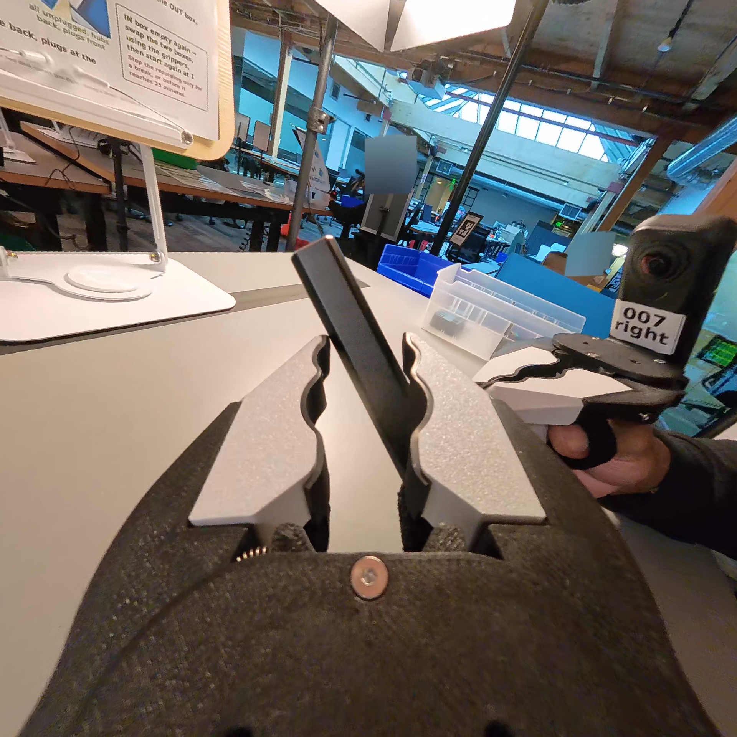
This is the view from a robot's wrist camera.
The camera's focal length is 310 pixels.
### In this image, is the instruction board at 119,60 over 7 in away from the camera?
yes

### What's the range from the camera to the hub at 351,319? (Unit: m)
about 0.137 m

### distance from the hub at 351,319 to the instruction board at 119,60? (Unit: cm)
about 38.5 cm

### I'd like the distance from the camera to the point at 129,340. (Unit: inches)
about 11.1 in

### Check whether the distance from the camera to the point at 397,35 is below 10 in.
no

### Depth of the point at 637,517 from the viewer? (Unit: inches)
about 10.9 in

